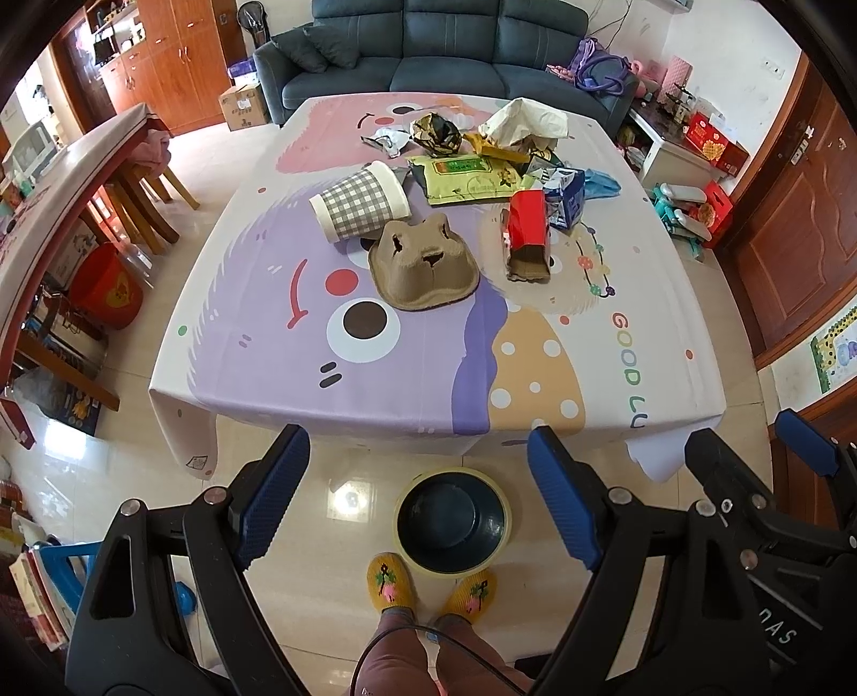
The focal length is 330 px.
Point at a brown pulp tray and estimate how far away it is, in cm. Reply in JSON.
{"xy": [423, 265], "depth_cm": 29.6}
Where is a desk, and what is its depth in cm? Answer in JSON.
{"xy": [670, 343], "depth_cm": 29.9}
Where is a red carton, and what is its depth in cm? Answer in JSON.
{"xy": [528, 236], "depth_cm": 30.3}
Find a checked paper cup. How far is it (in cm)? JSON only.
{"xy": [359, 206], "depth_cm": 30.8}
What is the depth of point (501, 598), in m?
0.683
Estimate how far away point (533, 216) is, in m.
0.311
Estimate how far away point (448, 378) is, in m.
0.283
